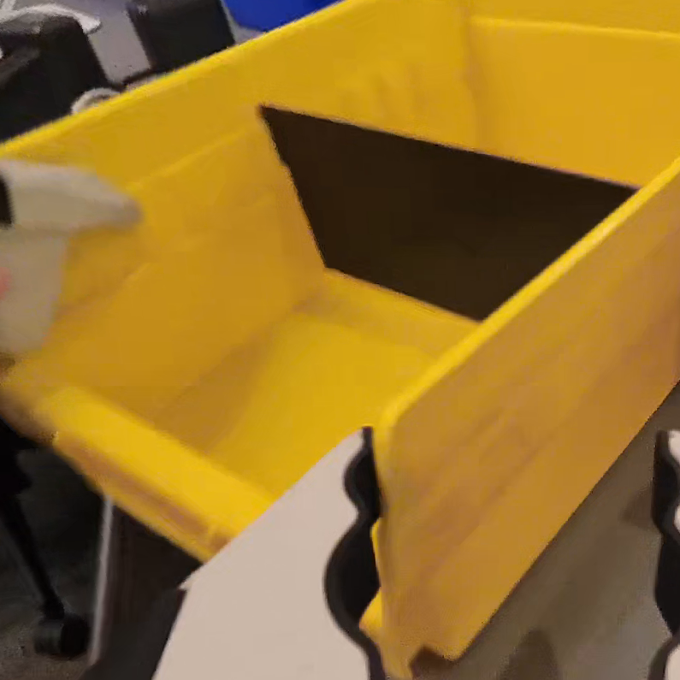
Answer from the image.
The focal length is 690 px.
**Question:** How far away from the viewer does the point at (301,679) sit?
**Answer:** 7.5 centimeters.

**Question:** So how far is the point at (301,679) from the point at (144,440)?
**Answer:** 15.7 centimeters.

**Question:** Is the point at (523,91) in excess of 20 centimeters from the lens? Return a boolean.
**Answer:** True

